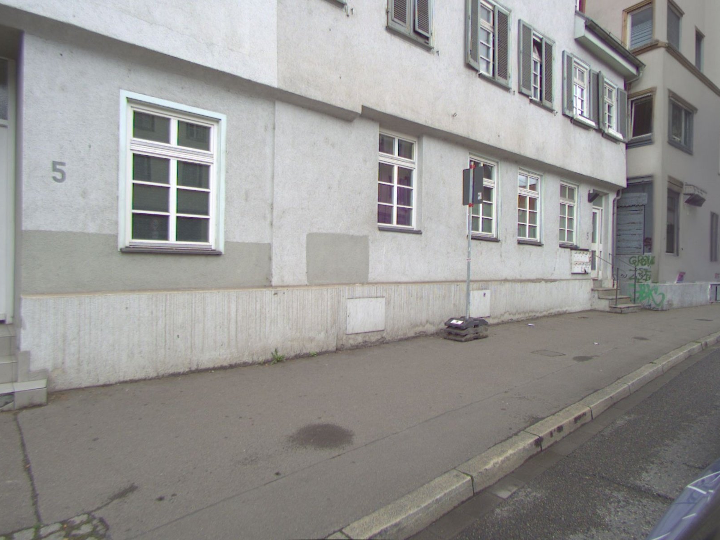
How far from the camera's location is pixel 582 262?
485 inches

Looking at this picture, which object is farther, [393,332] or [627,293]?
[627,293]

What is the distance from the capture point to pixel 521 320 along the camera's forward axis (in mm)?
10109

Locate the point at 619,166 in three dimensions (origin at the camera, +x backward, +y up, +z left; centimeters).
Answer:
(-1341, 292, -760)

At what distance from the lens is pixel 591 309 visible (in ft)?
40.8

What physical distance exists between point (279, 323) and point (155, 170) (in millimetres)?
2360

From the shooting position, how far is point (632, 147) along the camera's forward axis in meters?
14.3

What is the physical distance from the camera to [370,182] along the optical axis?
719 cm

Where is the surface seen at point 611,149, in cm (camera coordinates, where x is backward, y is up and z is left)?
(-1316, 336, -725)

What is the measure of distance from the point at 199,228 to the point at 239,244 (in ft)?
1.71

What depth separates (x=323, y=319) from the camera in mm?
6378

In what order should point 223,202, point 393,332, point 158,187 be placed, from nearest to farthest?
1. point 158,187
2. point 223,202
3. point 393,332

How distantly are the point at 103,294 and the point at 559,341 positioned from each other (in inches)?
272

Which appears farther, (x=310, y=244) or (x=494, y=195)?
(x=494, y=195)

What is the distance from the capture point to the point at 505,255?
9930 mm

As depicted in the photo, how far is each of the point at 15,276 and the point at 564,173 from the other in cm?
1172

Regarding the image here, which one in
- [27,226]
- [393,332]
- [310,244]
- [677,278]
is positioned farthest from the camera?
[677,278]

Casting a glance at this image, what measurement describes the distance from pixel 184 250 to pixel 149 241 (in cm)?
39

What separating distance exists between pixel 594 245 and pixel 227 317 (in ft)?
37.8

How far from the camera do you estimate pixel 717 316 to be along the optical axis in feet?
39.0

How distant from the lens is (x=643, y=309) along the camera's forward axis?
42.7ft

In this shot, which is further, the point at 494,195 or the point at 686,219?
the point at 686,219

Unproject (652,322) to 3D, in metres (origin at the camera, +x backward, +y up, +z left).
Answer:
(-10.41, -1.15, -6.60)
